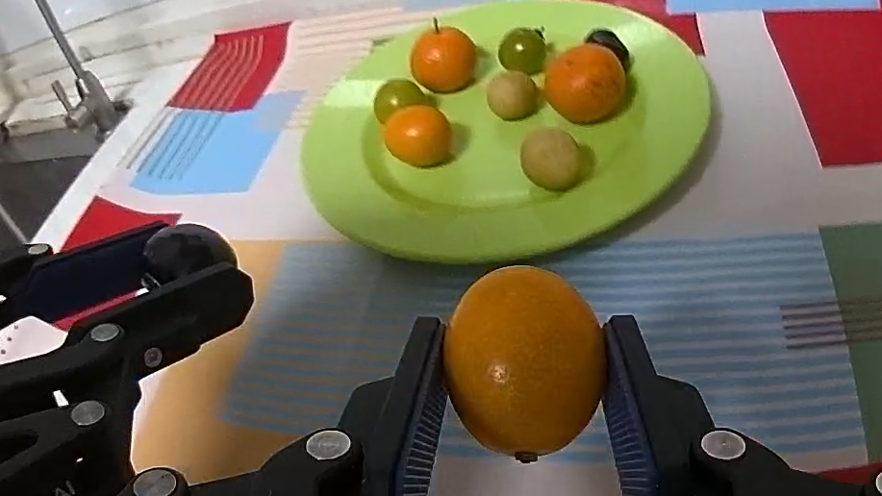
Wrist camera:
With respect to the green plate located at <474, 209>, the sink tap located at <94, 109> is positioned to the left in the frame.
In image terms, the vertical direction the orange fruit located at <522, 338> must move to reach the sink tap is up.
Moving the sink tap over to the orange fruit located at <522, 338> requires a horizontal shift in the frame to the right.
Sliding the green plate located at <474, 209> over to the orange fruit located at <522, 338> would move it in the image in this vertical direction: down.
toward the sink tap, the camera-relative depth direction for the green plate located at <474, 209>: farther
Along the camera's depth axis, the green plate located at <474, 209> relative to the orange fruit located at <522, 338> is farther.
